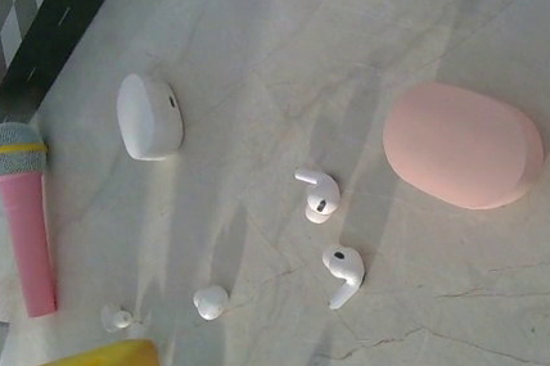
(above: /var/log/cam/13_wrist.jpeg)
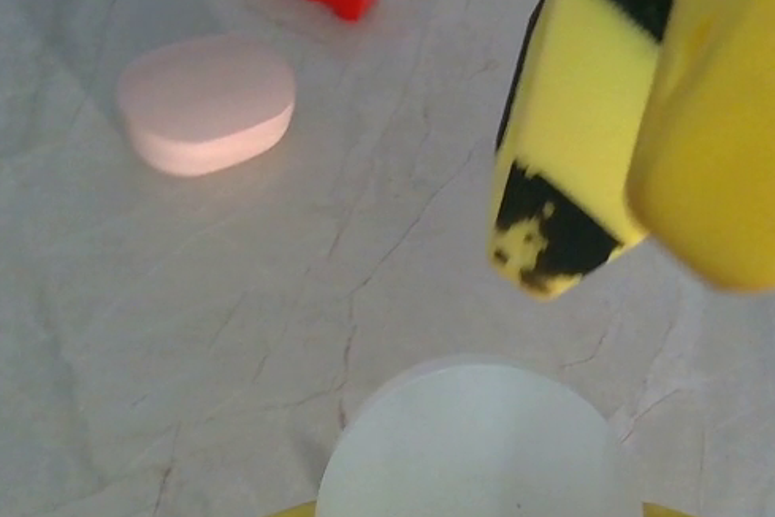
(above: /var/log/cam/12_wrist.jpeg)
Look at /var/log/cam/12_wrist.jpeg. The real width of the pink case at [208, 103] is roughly 60 millimeters.
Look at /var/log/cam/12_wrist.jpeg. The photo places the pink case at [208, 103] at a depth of 206 millimeters.
